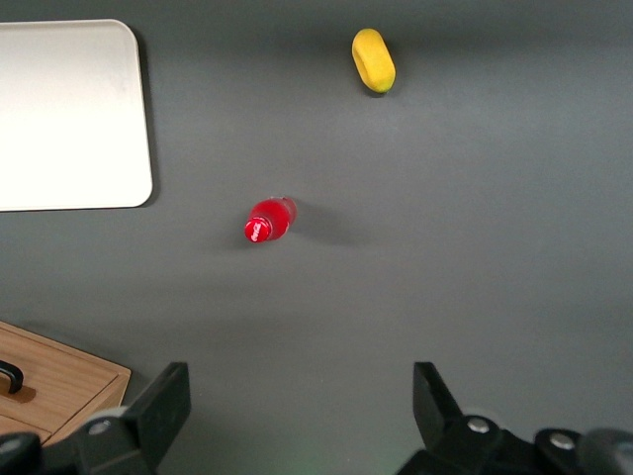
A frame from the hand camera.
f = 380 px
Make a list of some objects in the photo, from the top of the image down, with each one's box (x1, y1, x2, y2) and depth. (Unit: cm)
1. white tray: [0, 20, 152, 211]; 58.3 cm
2. red bottle: [244, 197, 297, 243]; 46.6 cm
3. wooden drawer box: [0, 322, 131, 444]; 56.3 cm

